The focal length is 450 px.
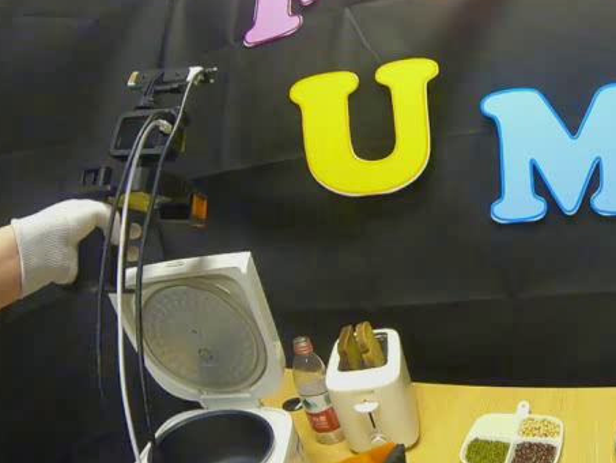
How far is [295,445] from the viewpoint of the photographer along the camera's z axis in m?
0.527

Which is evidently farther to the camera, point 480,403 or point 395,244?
point 395,244

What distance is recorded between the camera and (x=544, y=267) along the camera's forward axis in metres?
0.736

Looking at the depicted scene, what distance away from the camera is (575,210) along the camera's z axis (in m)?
0.695

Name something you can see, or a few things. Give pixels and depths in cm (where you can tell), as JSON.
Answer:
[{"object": "small bottle", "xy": [309, 391], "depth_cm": 67.2}, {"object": "white toaster", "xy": [371, 396], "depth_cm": 59.0}, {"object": "rice cooker", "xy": [207, 407]}]

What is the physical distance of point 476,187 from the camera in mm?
785

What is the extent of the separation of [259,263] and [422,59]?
0.617 metres

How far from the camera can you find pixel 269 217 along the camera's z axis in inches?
39.77

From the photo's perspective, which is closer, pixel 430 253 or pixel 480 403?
pixel 480 403

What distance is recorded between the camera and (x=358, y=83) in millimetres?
880

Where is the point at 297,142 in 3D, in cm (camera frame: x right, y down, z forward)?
(-3.5, -21.7, 95.9)

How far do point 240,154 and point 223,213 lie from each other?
159mm

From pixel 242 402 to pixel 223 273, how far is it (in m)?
0.237

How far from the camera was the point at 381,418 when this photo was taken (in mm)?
595

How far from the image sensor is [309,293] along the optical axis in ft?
3.235

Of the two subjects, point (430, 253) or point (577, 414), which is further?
point (430, 253)

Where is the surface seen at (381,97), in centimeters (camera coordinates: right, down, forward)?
(13.0, -30.9, 85.8)

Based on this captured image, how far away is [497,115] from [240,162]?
1.941 feet
